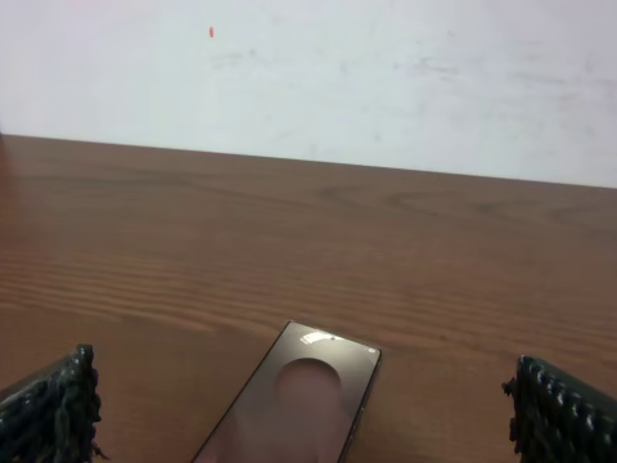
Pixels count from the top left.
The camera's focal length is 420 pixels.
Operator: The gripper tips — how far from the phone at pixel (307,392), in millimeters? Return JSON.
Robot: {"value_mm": 193}
